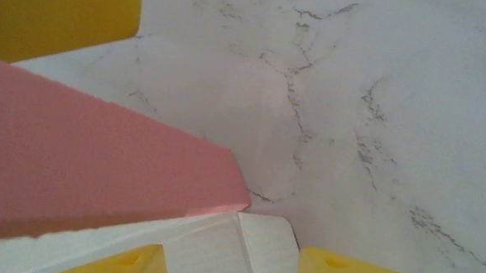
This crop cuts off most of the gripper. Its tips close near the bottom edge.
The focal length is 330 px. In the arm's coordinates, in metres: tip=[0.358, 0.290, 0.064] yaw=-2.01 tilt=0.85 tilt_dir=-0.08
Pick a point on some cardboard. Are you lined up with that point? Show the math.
Cardboard: at (233, 261)
Spot straight below the gripper: (276, 260)
Offset right in the image: about -0.019 m
Offset up in the image: about -0.001 m
Image right, in the arm's axes = (cos(yaw), sin(yaw)) = (cos(-2.01), sin(-2.01)) = (-0.425, -0.905)
Image up, in the arm's axes = (-sin(yaw), cos(yaw)) = (0.905, -0.425)
Move = offset right * image right + offset up * image up = -0.019 * (-0.425, -0.905) + (-0.001) * (0.905, -0.425) = (0.007, 0.018) m
New position = tip + move = (0.358, 0.290) + (0.007, 0.018) = (0.365, 0.308) m
Length of the move = sqrt(0.007^2 + 0.018^2) = 0.019 m
Lined up (within 0.02 m)? 0.019 < 0.02, so yes
